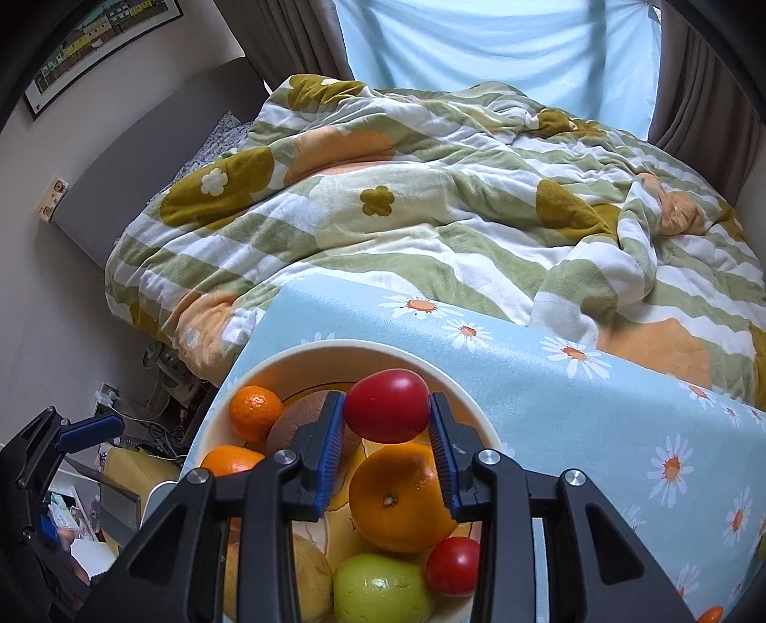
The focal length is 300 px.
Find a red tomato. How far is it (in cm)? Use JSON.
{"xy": [387, 407], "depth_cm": 10.5}
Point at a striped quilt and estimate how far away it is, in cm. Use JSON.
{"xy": [485, 200], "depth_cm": 47.8}
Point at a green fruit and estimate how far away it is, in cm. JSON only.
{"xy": [365, 574], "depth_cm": 10.0}
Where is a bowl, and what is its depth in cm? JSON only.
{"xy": [333, 364], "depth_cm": 18.2}
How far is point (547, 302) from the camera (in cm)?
31.9
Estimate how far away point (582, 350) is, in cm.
19.9
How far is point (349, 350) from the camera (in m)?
0.17
